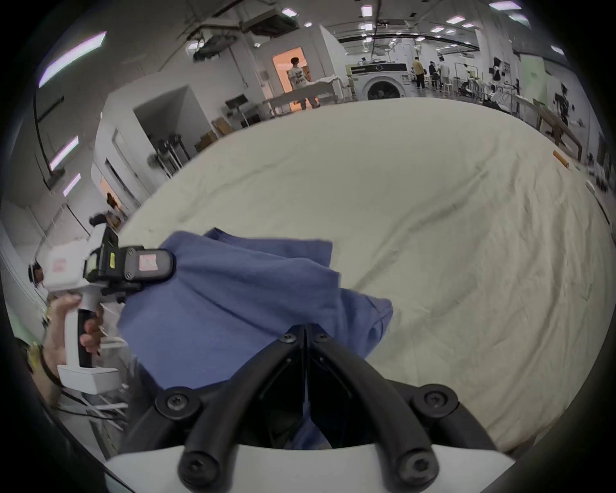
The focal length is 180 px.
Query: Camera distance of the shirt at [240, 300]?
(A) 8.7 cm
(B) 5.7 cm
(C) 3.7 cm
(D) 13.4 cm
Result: D
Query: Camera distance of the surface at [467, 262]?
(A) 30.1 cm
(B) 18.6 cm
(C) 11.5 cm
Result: C
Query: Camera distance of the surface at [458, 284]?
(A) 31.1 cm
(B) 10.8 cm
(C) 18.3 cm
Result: B
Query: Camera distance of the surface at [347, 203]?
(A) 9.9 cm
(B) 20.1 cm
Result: B
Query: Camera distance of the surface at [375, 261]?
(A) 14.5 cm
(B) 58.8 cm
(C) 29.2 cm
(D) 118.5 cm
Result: A
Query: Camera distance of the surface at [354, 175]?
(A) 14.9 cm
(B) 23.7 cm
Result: B
